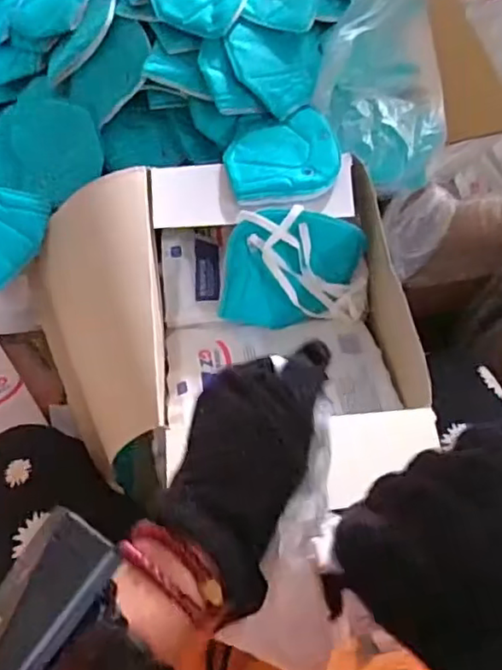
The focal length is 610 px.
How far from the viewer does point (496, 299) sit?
2.155ft

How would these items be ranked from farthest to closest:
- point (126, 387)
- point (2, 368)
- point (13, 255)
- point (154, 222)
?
point (2, 368) > point (13, 255) > point (154, 222) > point (126, 387)

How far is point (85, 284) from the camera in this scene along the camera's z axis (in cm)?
52.8

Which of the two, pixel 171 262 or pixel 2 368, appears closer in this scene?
pixel 171 262

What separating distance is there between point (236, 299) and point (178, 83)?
0.22 meters

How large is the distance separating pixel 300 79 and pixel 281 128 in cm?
6.0

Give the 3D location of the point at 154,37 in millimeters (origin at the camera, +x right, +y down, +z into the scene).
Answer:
(-96, -298, 594)

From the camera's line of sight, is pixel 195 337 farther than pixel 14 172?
No

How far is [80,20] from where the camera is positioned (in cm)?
65.0

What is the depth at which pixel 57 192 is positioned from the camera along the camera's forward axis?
600 mm

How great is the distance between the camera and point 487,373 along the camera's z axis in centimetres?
57.7

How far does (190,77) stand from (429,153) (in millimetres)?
241

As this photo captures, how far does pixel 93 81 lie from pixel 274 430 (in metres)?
0.47

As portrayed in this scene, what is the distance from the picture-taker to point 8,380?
1.02m

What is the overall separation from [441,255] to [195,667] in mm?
454

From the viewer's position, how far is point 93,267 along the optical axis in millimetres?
515

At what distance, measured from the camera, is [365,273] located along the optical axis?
1.813ft

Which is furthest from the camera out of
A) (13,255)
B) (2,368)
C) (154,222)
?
(2,368)

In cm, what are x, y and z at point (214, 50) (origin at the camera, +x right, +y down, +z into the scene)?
(-3.5, -27.3, 57.3)

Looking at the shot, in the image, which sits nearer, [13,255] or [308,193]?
[308,193]

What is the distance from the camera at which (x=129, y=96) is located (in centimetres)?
58.9

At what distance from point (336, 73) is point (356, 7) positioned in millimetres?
80

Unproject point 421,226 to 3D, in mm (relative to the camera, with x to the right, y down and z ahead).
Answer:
(168, -107, 607)
